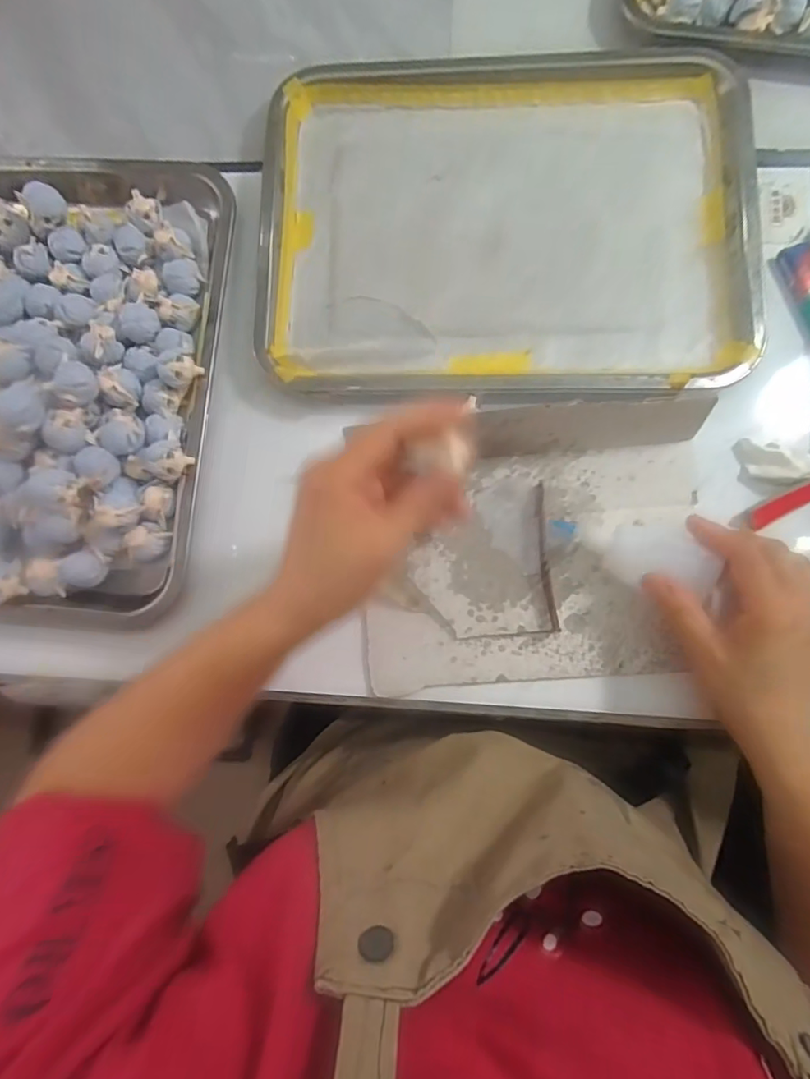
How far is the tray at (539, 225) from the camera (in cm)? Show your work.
Edges: (261, 225), (759, 225)
True size ≈ 36.6 cm
Apparent size = 759 - 261 = 498 px
Focal length ≈ 540 px
Depth = focal length × true size / apparent size = 540 × 36.6 / 498 = 39.7 cm
